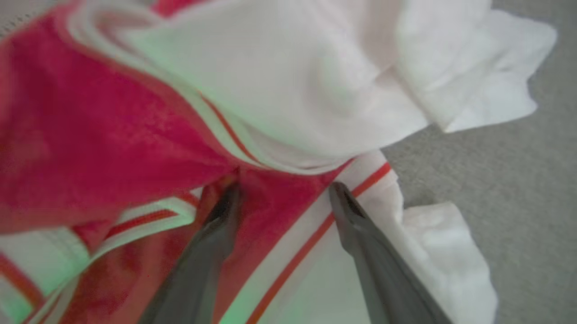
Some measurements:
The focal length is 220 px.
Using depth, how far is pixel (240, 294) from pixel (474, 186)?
4.9 inches.

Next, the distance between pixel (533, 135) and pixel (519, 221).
1.9 inches.

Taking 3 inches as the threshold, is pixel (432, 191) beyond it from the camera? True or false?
True.

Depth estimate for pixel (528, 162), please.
4.3 inches.

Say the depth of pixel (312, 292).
3.8 inches.

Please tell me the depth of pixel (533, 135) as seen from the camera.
4.5 inches.

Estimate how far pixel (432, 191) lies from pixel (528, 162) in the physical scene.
2.3 inches.

